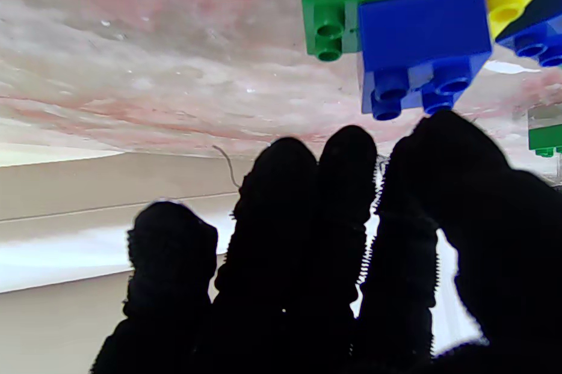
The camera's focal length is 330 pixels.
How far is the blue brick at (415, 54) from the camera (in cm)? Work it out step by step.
Physical size ≈ 3.2 cm
Edge pixels: (362, 63), (491, 43)
Apparent size = √((491 - 362)² + (63 - 43)²) = 131 px
Distance from the camera = focal length × physical size / apparent size = 330 × 3.2 / 131 = 8.1 cm
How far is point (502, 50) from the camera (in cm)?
16.0
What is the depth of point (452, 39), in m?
0.083
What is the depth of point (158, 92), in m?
0.213
